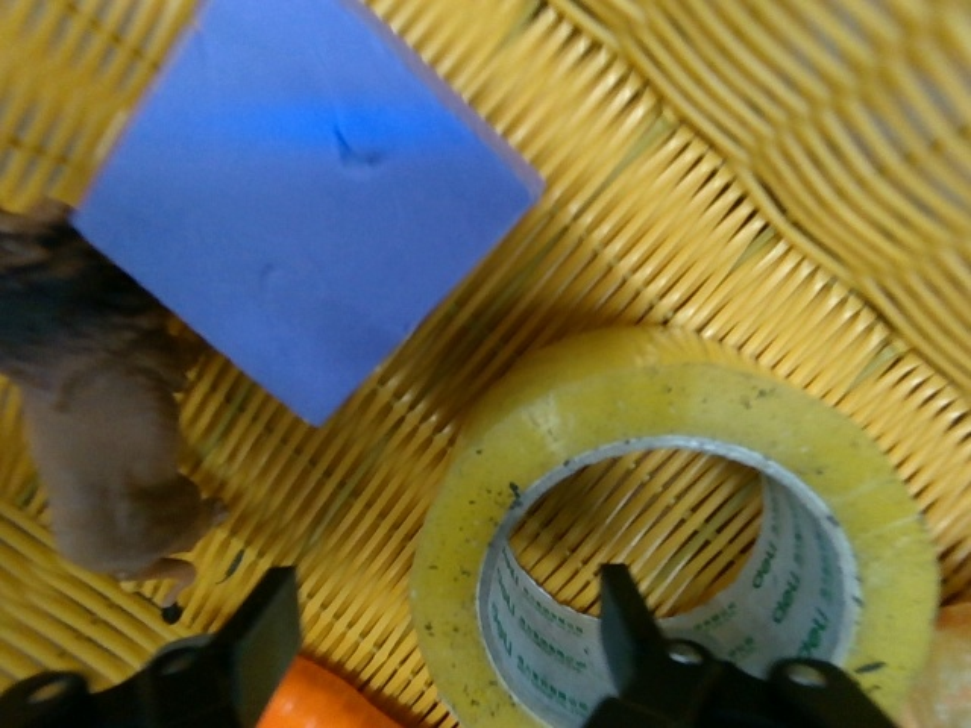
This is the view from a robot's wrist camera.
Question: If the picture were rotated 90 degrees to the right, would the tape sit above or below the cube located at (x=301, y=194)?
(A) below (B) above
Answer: (A) below

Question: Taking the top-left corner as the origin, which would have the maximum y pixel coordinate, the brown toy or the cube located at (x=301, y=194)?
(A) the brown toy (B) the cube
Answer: (A) the brown toy

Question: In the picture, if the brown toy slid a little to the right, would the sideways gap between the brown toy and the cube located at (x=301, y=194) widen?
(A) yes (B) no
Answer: (B) no

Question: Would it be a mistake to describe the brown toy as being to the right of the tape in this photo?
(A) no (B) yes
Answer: (B) yes

